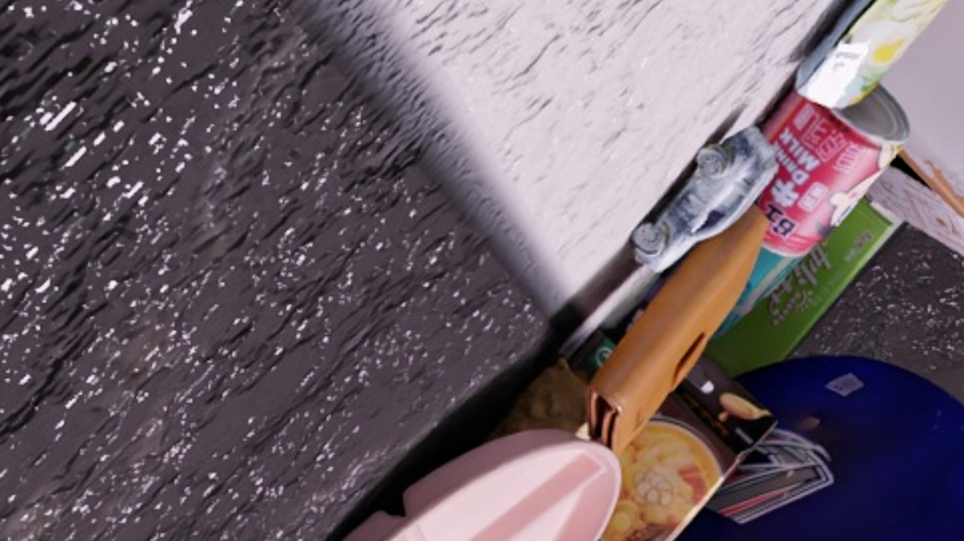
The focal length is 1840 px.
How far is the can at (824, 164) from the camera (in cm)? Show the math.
Opposite edges: (890, 94), (766, 249)
Physical size ~ 10.7 cm
Size in pixels = sqrt((890 - 766)**2 + (249 - 94)**2) = 198 px
Distance from the camera = focal length * physical size / size in pixels = 1840 * 10.7 / 198 = 99.4 cm
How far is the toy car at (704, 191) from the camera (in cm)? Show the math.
Opposite edges: (762, 133), (649, 271)
Physical size ~ 8.9 cm
Size in pixels = sqrt((762 - 649)**2 + (271 - 133)**2) = 178 px
Distance from the camera = focal length * physical size / size in pixels = 1840 * 8.9 / 178 = 92.0 cm
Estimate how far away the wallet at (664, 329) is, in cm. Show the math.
Opposite edges: (760, 206), (594, 440)
Physical size ~ 15.2 cm
Size in pixels = sqrt((760 - 594)**2 + (440 - 206)**2) = 287 px
Distance from the camera = focal length * physical size / size in pixels = 1840 * 15.2 / 287 = 97.4 cm
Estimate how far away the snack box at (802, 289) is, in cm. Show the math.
Opposite edges: (726, 371), (893, 218)
Physical size ~ 16.8 cm
Size in pixels = sqrt((893 - 726)**2 + (371 - 218)**2) = 226 px
Distance from the camera = focal length * physical size / size in pixels = 1840 * 16.8 / 226 = 136.8 cm
